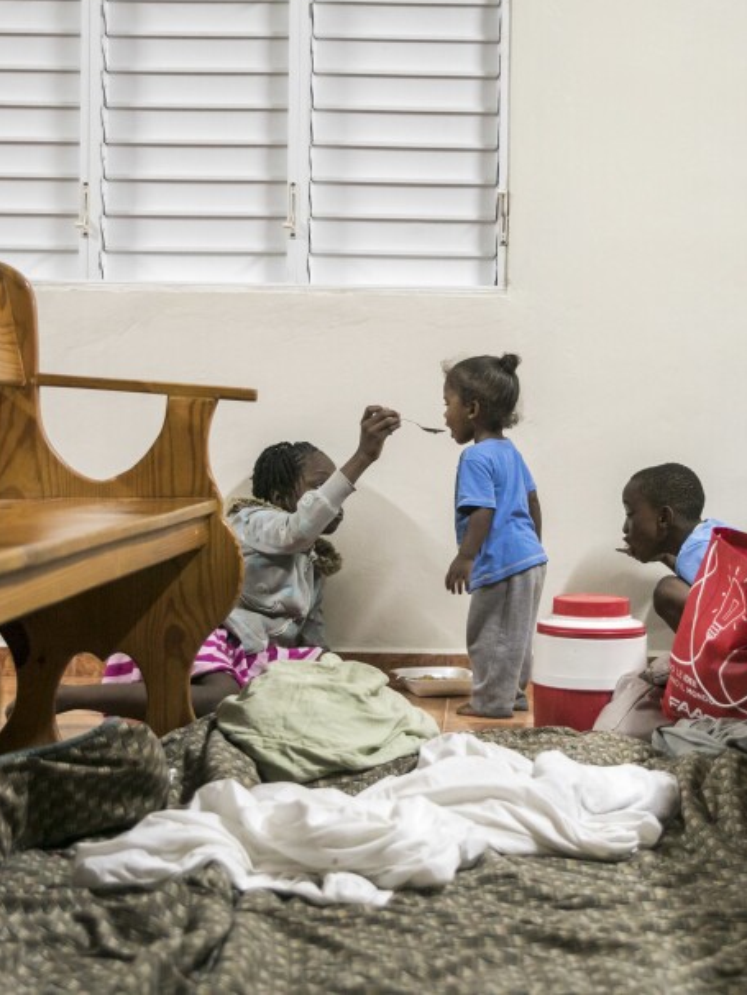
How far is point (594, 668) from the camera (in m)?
3.107
